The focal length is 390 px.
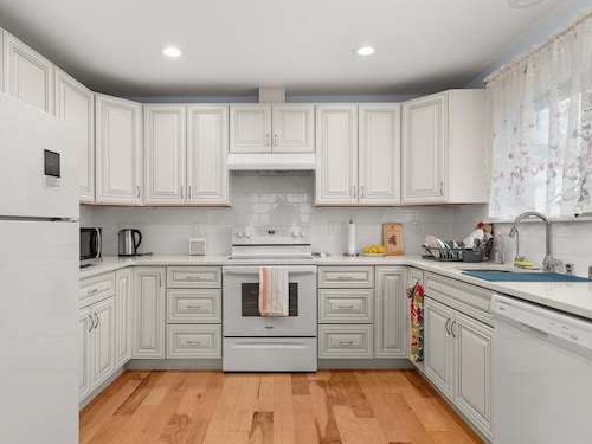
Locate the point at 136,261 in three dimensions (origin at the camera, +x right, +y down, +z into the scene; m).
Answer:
(-1.36, 0.33, 3.21)

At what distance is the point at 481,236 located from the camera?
3.11 metres

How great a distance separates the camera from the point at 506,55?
3.04 m

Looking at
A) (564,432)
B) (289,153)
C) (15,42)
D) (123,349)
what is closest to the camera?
(564,432)

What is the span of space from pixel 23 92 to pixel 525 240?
136 inches

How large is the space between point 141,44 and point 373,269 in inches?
98.5

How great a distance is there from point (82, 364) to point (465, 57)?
139 inches

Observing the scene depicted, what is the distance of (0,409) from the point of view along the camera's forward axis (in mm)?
1415

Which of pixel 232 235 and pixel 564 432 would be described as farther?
pixel 232 235

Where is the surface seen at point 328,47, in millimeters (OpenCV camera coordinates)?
(231, -1264, 2820)

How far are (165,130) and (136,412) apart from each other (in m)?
2.35

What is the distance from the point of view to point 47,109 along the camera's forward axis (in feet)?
8.26

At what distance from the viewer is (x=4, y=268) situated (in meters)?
1.42

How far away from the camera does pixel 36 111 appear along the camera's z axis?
1595 millimetres

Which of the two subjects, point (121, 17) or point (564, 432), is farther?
point (121, 17)

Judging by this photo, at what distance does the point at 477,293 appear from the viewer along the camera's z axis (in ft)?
7.12

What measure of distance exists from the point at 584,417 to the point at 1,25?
3.59 meters

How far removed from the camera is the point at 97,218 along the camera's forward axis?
372 cm

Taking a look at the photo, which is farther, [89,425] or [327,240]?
[327,240]

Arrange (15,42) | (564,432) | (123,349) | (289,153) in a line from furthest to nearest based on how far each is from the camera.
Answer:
(289,153) > (123,349) > (15,42) > (564,432)

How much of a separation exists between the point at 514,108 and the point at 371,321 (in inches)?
77.3

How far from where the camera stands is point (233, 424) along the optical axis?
2.36 meters

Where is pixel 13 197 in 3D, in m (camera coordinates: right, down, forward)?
(-1.11, -0.10, 1.46)
